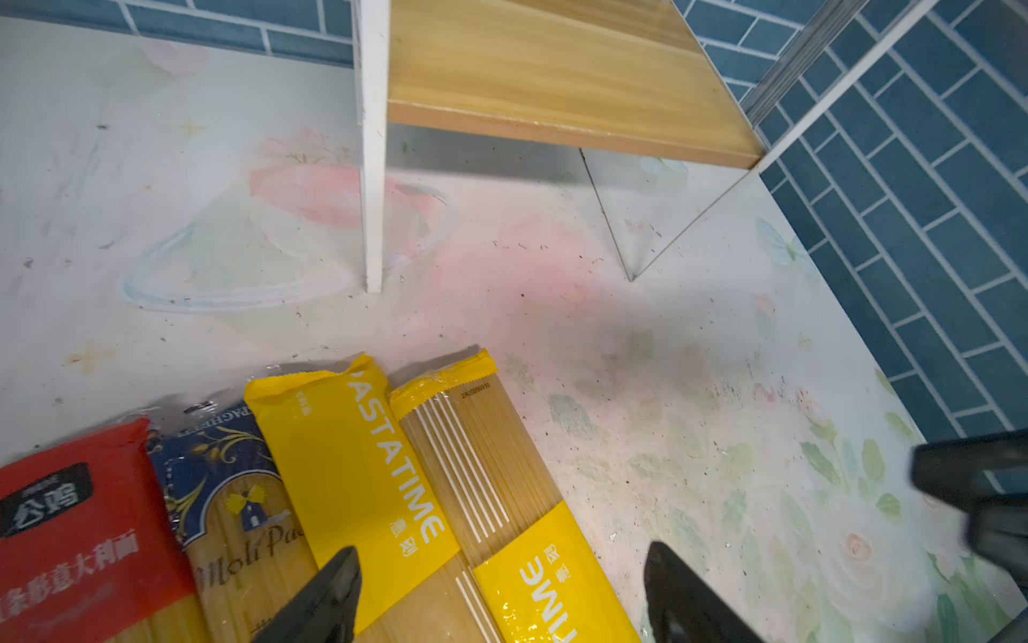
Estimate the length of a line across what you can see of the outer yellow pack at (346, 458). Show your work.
Physical size ≈ 15.1 cm
Edge pixels: (308, 373), (406, 593)
Size in the image = √((406 − 308)² + (593 − 373)²) = 241 px
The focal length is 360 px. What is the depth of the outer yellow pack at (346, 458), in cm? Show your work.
Distance from the camera = focal length × physical size / size in the image = 360 × 15.1 / 241 = 22.6 cm
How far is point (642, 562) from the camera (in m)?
0.293
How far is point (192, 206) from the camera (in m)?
0.308
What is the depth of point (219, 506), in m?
0.204
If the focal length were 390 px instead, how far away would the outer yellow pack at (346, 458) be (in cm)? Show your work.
Distance from the camera = focal length × physical size / size in the image = 390 × 15.1 / 241 = 24.4 cm
